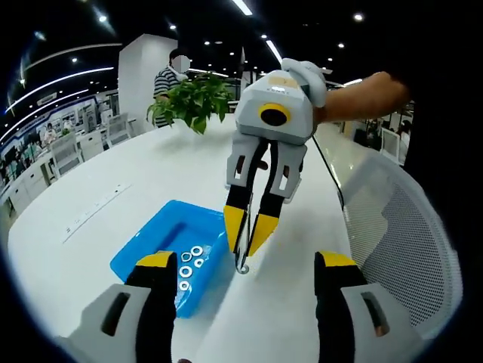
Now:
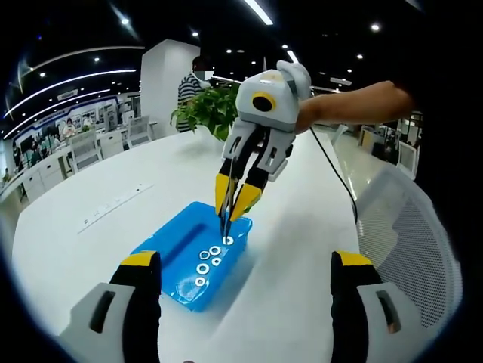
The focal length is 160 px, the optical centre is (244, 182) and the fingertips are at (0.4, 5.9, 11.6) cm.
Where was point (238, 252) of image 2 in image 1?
[222, 251]
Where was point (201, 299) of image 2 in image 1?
[186, 304]
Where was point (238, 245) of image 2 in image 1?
[221, 244]
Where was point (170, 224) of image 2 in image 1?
[148, 225]
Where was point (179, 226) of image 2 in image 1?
[159, 227]
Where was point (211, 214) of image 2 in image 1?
[190, 212]
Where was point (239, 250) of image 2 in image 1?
[222, 250]
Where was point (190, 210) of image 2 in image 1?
[169, 209]
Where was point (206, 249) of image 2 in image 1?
[187, 250]
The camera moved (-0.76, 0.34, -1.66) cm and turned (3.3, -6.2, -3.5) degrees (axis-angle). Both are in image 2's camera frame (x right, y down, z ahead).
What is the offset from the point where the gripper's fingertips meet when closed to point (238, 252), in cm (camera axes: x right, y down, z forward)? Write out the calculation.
In image 1: (222, 251)
Lens distortion: small
With the camera's turn undone = (222, 251) rotated by (-3.3, 6.2, 3.5) degrees = (235, 260)
Shift in y = 260 − 252 = 8 px, too small to triangulate
Depth by eye ≈ 23.7 cm
Right of the camera ≈ -1.0 cm
Down from the camera ≈ 11.0 cm
Offset = (right, down, depth) − fingertips = (-1.0, 11.0, 23.7) − (0.4, 5.9, 11.6) = (-1.4, 5.1, 12.1) cm
Between the fingers? no
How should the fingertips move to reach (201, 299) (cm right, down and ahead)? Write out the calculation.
In image 1: (186, 304)
Lens distortion: too large to triangulate
Depth by eye ≈ 14.1 cm
Right of the camera ≈ -5.0 cm
Down from the camera ≈ 13.2 cm
Offset = (right, down, depth) − fingertips = (-5.0, 13.2, 14.1) − (0.4, 5.9, 11.6) = (-5.4, 7.3, 2.5) cm
Between the fingers? no
